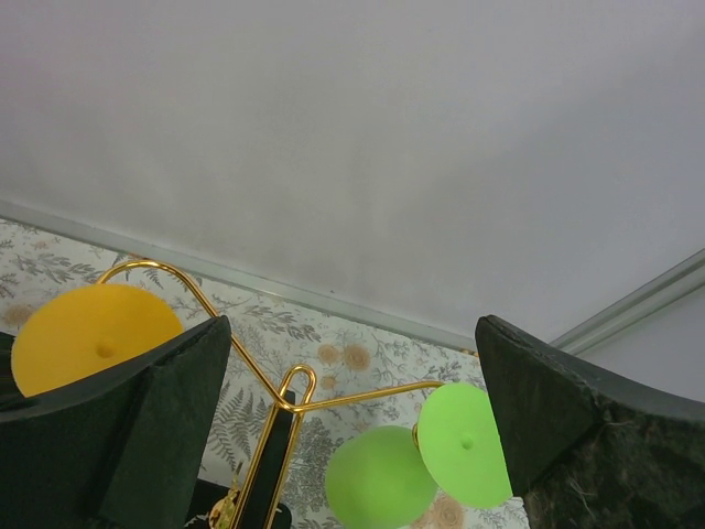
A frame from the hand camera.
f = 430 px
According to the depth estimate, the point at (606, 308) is fifty-nine centimetres from the camera.
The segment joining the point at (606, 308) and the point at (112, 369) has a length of sixty-four centimetres.
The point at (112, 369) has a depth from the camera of nine centimetres.
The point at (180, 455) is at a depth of eleven centimetres.
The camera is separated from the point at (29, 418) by six centimetres.
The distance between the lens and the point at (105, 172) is forty-nine centimetres.
